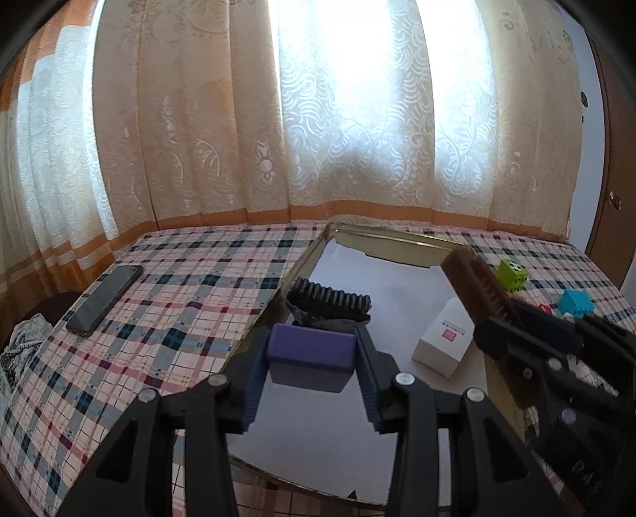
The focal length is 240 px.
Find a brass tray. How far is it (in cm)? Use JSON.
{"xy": [398, 246], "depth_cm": 30.5}
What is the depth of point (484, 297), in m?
0.100
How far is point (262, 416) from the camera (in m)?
0.147
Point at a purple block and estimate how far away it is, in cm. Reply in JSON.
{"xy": [303, 358], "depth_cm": 9.7}
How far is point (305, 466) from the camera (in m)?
0.118
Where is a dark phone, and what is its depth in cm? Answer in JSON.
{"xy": [107, 289], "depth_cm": 28.2}
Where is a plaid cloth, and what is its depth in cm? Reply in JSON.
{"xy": [206, 282], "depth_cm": 30.3}
